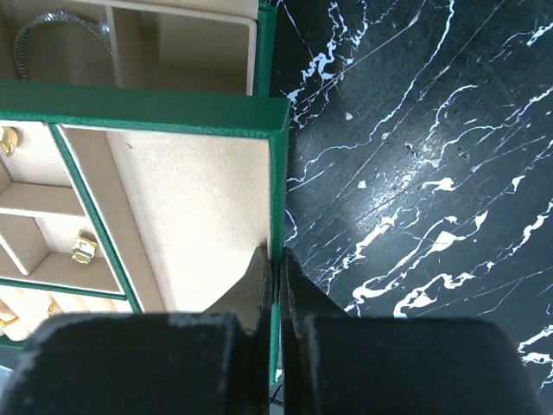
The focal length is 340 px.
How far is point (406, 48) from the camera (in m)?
0.190
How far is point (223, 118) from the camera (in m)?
0.097
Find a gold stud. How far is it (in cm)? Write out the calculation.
Position in the image: (83, 252)
Endpoints: (73, 246), (94, 254)
Span in the image = sqrt((94 - 73)^2 + (254 - 246)^2) = 22 px
Real span ≈ 1.0 cm
Depth = focal length * real span / span in the image = 340 * 1.0 / 22 = 15.5 cm
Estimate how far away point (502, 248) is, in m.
0.254
